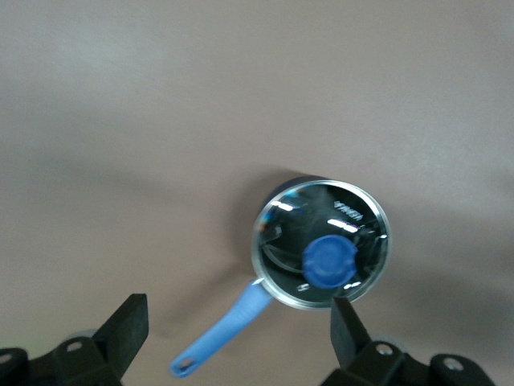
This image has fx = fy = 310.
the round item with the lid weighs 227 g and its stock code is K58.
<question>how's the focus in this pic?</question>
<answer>a bit soft and blurry</answer>
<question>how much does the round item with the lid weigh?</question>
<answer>it weighs 227 g.</answer>
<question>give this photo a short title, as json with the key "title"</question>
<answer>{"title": "small lidded saucepan on a plain surface"}</answer>
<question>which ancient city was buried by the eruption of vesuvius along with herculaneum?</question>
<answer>pompeii</answer>
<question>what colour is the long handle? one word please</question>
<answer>blue</answer>
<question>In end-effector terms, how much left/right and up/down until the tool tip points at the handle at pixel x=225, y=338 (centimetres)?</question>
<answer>3.4 left, 13.9 down</answer>
